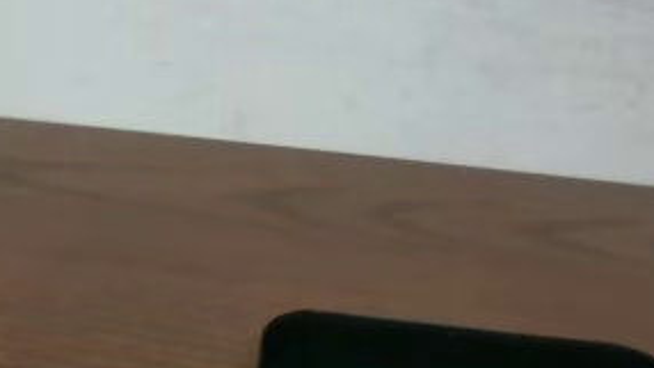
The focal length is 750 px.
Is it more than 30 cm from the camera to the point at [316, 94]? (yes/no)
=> yes
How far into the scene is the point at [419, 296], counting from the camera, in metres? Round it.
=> 0.44
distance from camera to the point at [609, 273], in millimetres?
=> 492
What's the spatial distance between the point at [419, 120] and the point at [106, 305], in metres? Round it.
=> 0.31
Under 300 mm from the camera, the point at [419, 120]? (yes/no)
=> no
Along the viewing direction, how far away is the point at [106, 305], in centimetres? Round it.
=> 39
